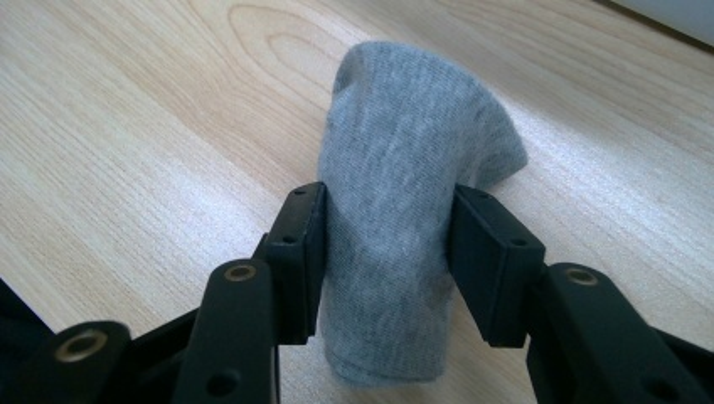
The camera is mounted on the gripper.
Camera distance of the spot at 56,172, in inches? Roughly 5.7 in from the viewpoint.
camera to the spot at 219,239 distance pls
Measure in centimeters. Approximately 13.2 cm.
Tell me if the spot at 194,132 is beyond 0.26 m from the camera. No.
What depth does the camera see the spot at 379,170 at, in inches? 3.0 in, roughly.
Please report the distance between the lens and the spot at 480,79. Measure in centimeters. Roughly 12.6 cm from the viewpoint.
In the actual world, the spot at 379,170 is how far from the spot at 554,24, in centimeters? About 9.7 cm, straight-line.
